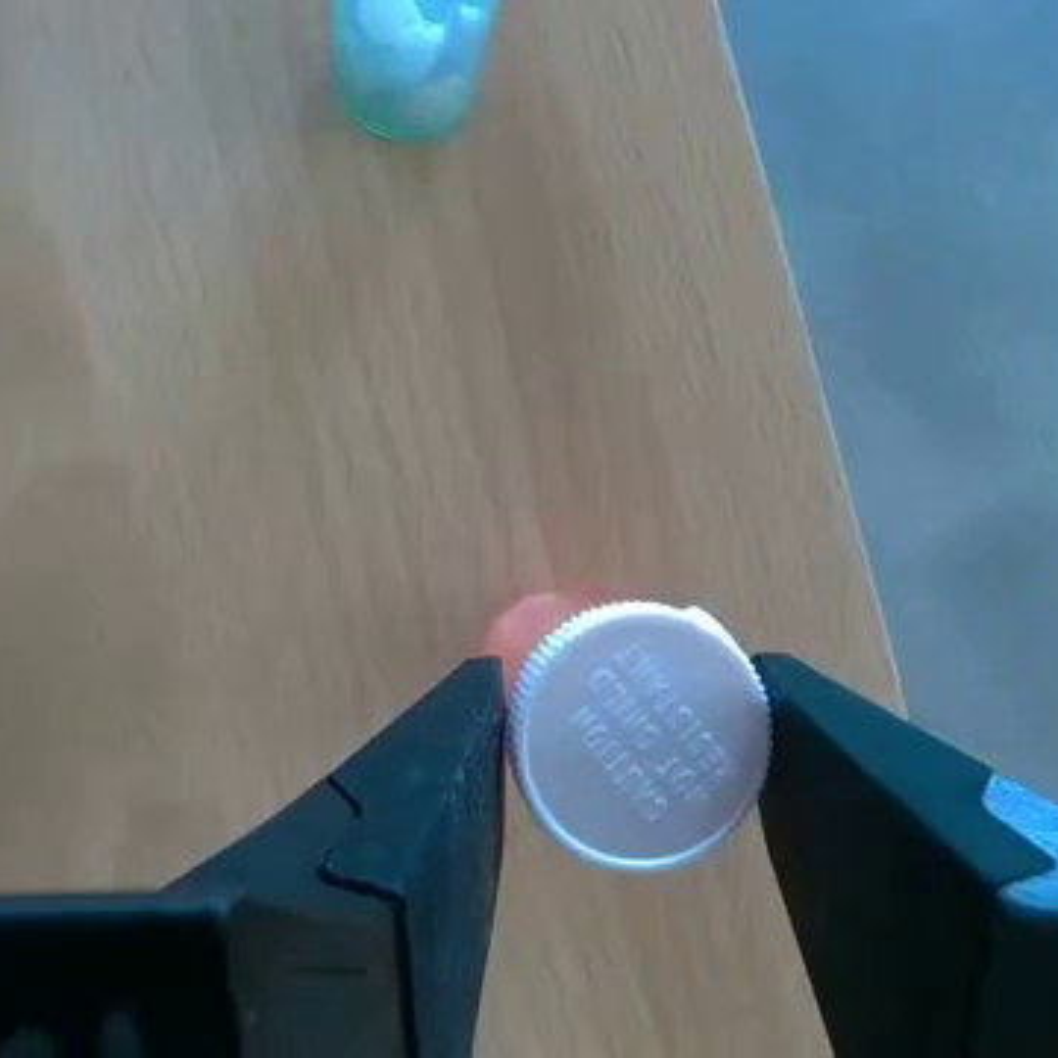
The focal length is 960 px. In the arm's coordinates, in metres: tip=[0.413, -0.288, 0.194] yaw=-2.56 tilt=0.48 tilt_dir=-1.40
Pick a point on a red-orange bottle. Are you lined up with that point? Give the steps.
Red-orange bottle: pixel (636, 736)
Where the gripper would land: (644, 693)
Error right in the image: about -0.005 m
Error up in the image: about -0.003 m
Image right, in the arm's axes = (cos(yaw), sin(yaw)) = (cos(-2.56), sin(-2.56)) = (-0.836, -0.549)
Image up, in the arm's axes = (-sin(yaw), cos(yaw)) = (0.549, -0.836)
Move = error right * image right + error up * image up = -0.005 * (-0.836, -0.549) + (-0.003) * (0.549, -0.836) = (0.003, 0.005) m
Goal = tip + move = (0.413, -0.288) + (0.003, 0.005) = (0.416, -0.283) m
Distance to move = sqrt(0.003^2 + 0.005^2) = 0.006 m
Lined up (within 0.02 m)? 0.006 < 0.02, so yes
